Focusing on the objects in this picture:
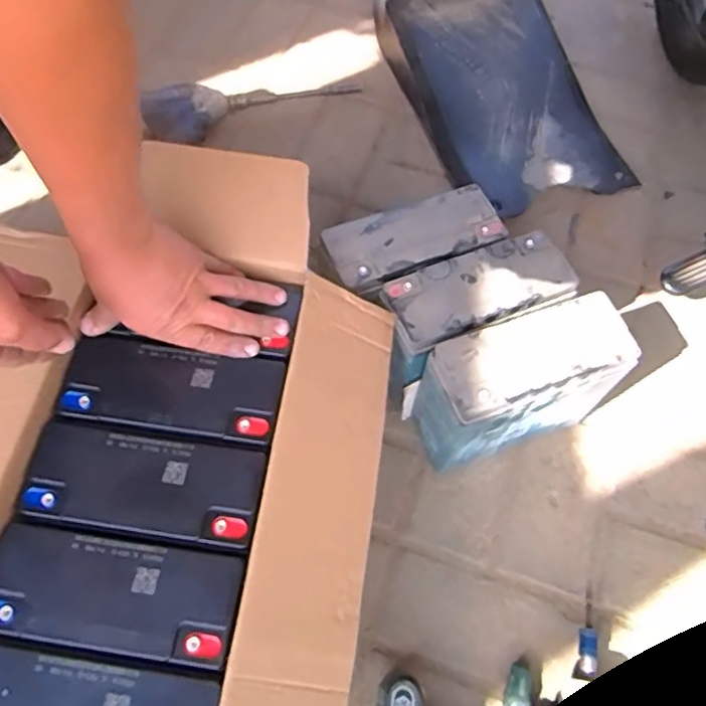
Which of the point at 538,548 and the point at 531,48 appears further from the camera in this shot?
the point at 531,48

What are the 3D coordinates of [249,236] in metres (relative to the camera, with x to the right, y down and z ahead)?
(-0.089, -0.100, 0.525)

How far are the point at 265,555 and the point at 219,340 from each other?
0.568ft

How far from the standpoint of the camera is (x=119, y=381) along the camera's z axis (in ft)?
1.625

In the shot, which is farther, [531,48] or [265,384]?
[531,48]

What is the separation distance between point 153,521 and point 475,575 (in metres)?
0.329

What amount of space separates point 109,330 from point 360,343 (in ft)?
0.699

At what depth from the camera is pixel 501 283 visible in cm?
56.7

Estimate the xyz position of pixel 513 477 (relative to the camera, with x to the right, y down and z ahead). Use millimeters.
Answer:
(174, 134, 658)

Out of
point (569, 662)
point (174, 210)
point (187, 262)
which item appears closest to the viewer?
point (187, 262)

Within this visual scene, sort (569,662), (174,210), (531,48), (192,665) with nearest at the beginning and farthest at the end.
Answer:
1. (192,665)
2. (174,210)
3. (569,662)
4. (531,48)

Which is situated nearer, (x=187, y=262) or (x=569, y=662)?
(x=187, y=262)

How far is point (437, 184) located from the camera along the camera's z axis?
0.851m

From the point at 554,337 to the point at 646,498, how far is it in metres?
0.236

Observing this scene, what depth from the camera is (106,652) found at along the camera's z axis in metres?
0.408

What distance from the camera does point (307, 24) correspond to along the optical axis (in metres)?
1.008

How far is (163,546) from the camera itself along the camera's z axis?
440mm

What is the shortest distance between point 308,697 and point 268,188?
0.397 metres

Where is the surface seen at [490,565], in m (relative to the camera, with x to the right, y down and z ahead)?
(0.139, 0.215, 0.615)

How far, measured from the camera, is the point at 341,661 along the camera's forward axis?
1.410 feet

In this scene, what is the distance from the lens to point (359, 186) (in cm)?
84.8

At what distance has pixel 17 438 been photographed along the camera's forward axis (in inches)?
17.87

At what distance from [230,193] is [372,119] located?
0.451 m
